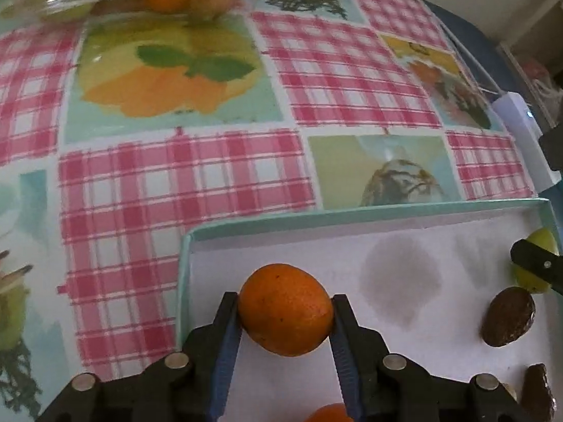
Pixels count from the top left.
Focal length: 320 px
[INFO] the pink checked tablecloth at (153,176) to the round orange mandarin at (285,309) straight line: 3.3in
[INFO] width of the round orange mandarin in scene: 1.3in
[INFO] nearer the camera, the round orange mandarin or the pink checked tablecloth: The round orange mandarin
